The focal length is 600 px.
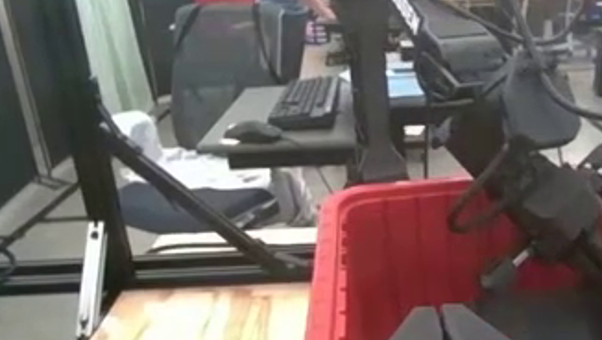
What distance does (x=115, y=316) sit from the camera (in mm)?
820

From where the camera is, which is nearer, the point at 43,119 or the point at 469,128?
the point at 469,128

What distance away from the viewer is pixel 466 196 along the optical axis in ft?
1.73

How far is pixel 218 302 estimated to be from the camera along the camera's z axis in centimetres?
83.0

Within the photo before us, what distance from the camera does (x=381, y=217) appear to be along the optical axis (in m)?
0.58

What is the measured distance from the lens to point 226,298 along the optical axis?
83.4 centimetres

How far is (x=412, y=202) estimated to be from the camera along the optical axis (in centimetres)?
57.9

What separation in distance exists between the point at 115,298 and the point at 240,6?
1556mm

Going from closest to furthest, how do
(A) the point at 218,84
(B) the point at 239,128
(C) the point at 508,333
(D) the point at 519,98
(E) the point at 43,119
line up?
(D) the point at 519,98, (C) the point at 508,333, (B) the point at 239,128, (A) the point at 218,84, (E) the point at 43,119

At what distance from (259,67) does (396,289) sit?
5.267 ft

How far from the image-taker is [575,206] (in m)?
0.47

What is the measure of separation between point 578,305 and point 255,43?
1768mm

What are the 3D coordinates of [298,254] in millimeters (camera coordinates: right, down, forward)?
(-2, 129, 914)

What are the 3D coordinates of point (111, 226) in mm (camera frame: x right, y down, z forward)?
(-256, 80, 857)

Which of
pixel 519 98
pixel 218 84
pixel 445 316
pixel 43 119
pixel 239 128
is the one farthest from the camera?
pixel 43 119

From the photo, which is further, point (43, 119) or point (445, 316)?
point (43, 119)

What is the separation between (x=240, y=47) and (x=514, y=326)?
5.836 ft

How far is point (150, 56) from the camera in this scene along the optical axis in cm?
493.2

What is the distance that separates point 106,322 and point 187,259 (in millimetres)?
158

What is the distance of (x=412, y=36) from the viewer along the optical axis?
1.833 feet

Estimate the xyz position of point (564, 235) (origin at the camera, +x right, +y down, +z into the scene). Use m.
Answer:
(0.222, 0.055, 0.478)

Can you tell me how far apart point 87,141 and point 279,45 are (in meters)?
1.31

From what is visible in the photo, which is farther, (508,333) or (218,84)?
(218,84)
